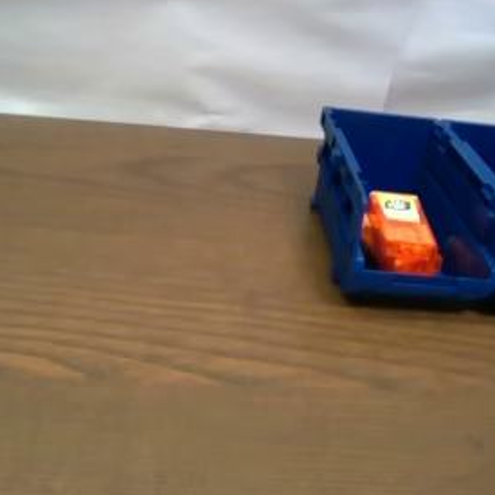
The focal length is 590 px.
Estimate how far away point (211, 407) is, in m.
0.313
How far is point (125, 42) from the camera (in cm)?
57.5
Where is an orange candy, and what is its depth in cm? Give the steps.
Pixel: (398, 240)
Endpoints: (362, 228), (433, 236)
Size in the image = √((433 − 362)² + (236 − 228)²) = 71 px
Physical size ≈ 4.7 cm
Depth = focal length × physical size / size in the image = 590 × 4.7 / 71 = 39.1 cm
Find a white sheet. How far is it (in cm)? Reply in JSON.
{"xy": [218, 13], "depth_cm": 55.7}
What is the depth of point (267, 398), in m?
0.322
